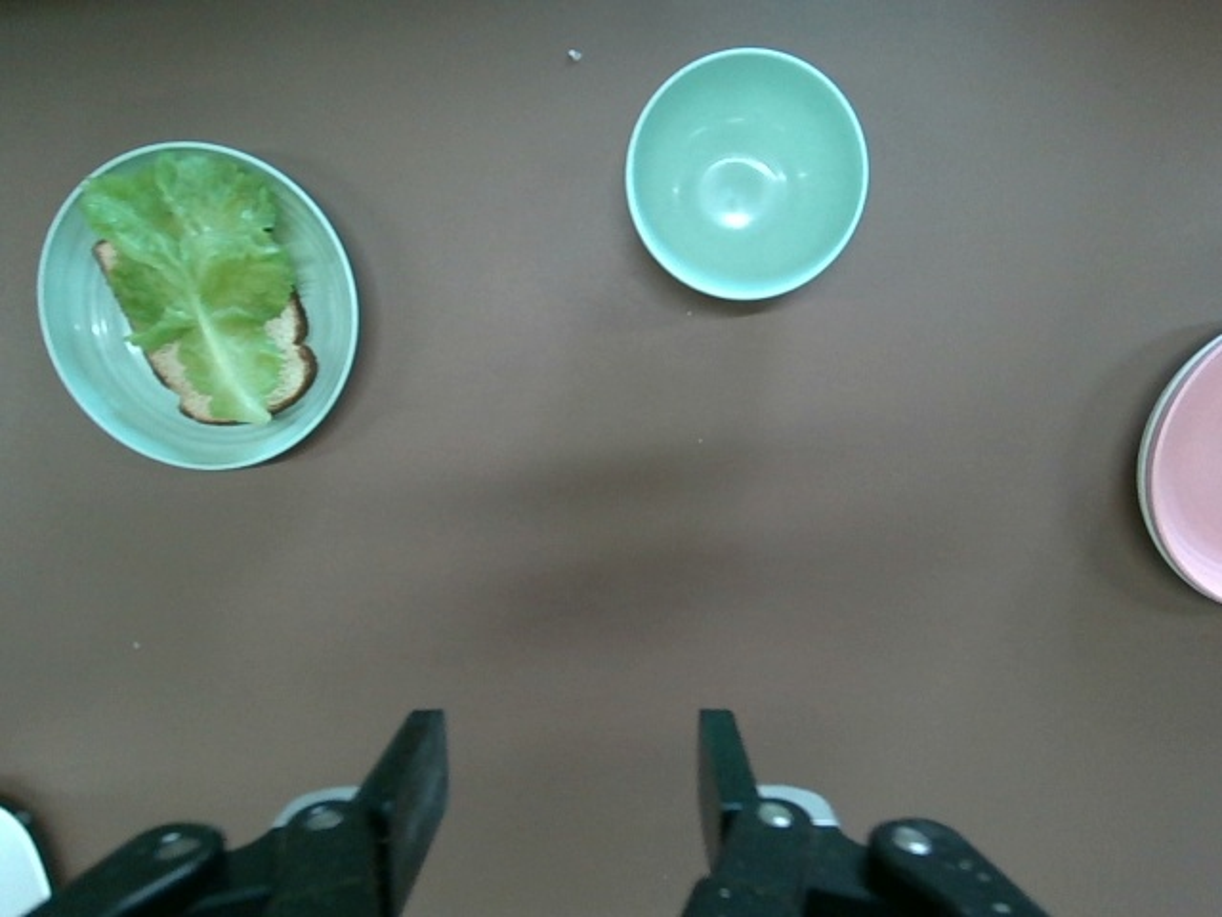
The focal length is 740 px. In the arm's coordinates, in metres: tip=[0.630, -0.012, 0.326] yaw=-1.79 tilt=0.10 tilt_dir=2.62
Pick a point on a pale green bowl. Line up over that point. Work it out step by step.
Pale green bowl: pixel (749, 167)
Spot straight below the gripper: (615, 471)
Offset right in the image: about 0.084 m
Offset up in the image: about 0.187 m
Image right, in the arm's axes = (cos(yaw), sin(yaw)) = (cos(-1.79), sin(-1.79)) = (-0.217, -0.976)
Image up, in the arm's axes = (-sin(yaw), cos(yaw)) = (0.976, -0.217)
Move = offset right * image right + offset up * image up = 0.084 * (-0.217, -0.976) + 0.187 * (0.976, -0.217) = (0.164, -0.123) m
New position = tip + move = (0.630, -0.012) + (0.164, -0.123) = (0.794, -0.135) m
Length of the move = sqrt(0.164^2 + (-0.123)^2) = 0.205 m
Lined up already (within 0.02 m)? 0.205 >= 0.02, so no
